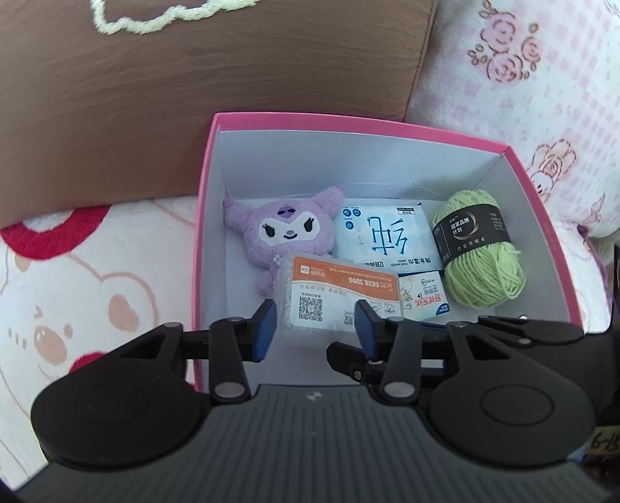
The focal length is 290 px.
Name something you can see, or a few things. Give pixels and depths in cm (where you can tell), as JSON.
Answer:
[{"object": "orange label", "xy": [335, 292], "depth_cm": 16.9}, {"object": "pink cardboard box", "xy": [209, 186]}]

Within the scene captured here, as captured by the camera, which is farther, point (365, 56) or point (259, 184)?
point (259, 184)

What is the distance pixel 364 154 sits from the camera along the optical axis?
9.43 inches

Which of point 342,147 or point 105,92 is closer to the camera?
point 105,92

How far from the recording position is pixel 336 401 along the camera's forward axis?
5.7 cm

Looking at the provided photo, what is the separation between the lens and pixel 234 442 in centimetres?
4.5

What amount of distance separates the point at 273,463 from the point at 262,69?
0.204m

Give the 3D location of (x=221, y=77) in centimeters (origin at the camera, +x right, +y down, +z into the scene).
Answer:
(-6.2, -11.0, 16.8)

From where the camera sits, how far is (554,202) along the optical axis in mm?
316

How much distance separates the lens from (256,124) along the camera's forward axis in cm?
19.7

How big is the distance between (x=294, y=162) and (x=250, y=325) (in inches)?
6.46

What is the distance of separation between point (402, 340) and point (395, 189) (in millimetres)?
224

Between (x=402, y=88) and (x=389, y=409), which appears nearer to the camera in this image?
(x=389, y=409)

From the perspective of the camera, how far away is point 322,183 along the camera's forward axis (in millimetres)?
268

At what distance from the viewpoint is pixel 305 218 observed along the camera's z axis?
0.773 feet

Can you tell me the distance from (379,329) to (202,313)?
85mm

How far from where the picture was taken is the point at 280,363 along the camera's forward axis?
0.215 metres

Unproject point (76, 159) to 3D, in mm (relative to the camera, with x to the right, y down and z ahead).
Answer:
(-207, -69, 183)
